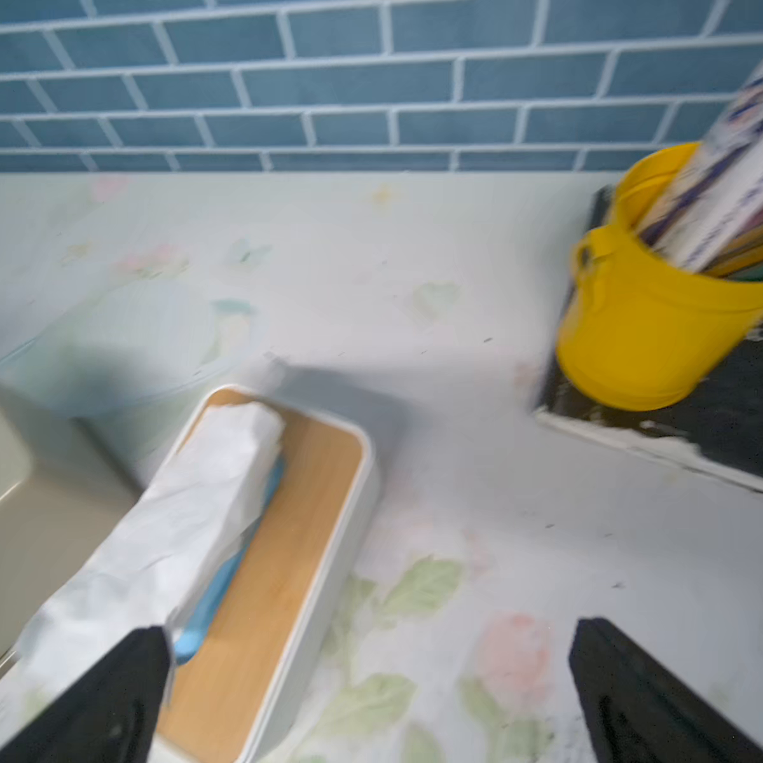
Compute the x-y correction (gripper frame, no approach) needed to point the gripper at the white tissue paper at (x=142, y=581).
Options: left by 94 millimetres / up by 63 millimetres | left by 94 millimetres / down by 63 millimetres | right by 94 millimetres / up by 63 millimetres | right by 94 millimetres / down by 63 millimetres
left by 94 millimetres / down by 63 millimetres

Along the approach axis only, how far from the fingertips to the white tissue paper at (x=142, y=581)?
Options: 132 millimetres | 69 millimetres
69 millimetres

